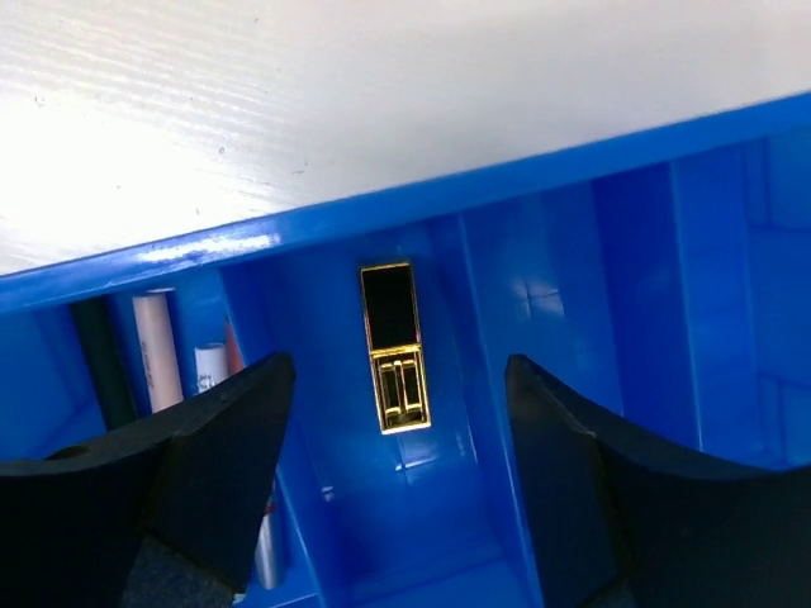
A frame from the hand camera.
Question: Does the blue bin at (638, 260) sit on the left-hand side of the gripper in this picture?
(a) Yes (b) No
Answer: b

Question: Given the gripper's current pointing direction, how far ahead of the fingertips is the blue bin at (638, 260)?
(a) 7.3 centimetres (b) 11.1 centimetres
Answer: a

